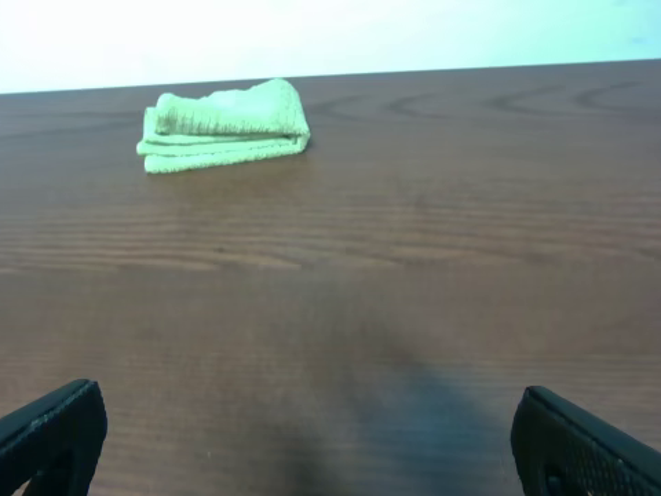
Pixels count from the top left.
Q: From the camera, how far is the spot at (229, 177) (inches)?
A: About 16.3 inches from the camera.
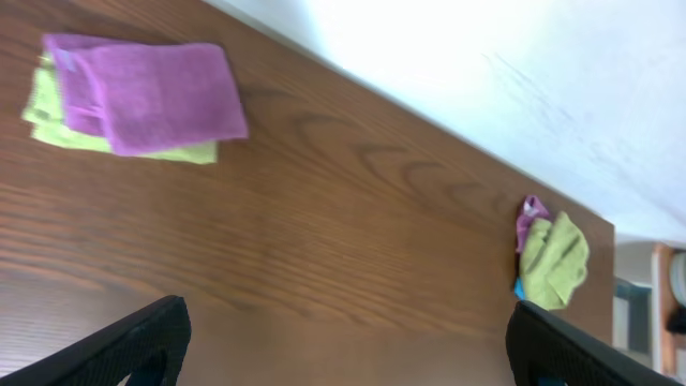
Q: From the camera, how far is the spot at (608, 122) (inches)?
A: About 23.1 inches from the camera.
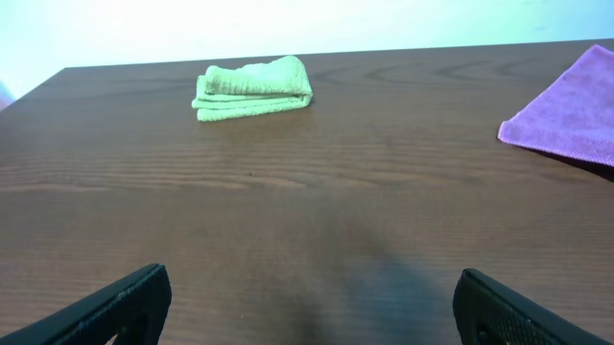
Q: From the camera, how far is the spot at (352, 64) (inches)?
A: About 21.2 inches from the camera.
